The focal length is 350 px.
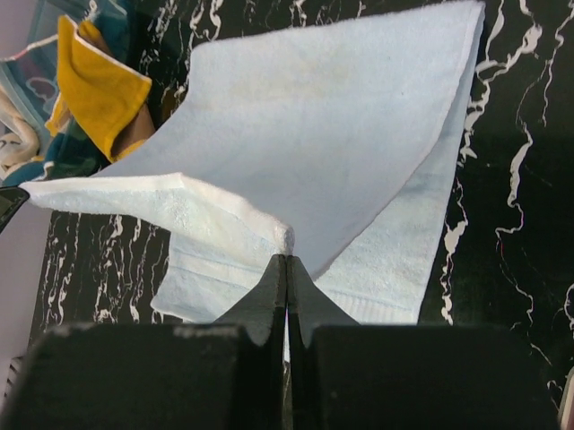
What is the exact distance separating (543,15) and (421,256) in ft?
0.678

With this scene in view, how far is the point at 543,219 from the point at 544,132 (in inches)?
2.55

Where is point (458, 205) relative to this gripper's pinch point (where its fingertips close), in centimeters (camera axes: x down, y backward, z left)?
(-3.0, -13.5, -13.8)

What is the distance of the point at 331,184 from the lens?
0.350m

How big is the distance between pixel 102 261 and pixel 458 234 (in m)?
0.525

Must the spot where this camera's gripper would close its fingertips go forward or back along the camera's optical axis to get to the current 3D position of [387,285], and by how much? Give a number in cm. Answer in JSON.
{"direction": "forward", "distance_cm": 15.7}

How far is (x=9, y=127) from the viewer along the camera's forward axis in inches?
25.00

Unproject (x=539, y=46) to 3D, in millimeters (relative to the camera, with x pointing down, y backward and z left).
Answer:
(-132, -264, -189)

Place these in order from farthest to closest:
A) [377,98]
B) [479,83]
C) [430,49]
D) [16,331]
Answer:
1. [16,331]
2. [377,98]
3. [430,49]
4. [479,83]

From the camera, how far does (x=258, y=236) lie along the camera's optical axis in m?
0.168

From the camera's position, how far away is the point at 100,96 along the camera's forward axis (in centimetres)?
48.9

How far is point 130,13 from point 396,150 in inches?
19.54

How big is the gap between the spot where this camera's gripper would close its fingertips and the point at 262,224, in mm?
26

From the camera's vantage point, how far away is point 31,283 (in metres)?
0.702

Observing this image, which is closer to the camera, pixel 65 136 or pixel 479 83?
pixel 479 83

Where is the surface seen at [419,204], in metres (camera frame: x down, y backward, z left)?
(-0.012, -0.300, -0.110)

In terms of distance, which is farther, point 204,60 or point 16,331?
point 16,331

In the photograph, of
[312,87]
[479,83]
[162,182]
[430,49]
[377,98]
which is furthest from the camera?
[312,87]

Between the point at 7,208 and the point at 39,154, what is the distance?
40.0 cm

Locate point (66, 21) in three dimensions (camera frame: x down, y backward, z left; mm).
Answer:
(-282, -497, 320)

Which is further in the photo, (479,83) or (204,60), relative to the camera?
(204,60)

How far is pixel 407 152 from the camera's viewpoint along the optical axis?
12.29 inches

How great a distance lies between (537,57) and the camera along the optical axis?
10.40 inches

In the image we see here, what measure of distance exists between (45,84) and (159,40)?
274 millimetres

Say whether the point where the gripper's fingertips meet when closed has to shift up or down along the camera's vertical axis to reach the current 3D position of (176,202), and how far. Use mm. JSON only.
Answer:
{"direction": "up", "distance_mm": 30}

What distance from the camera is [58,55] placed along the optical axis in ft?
1.577

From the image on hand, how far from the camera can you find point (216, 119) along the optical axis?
453mm
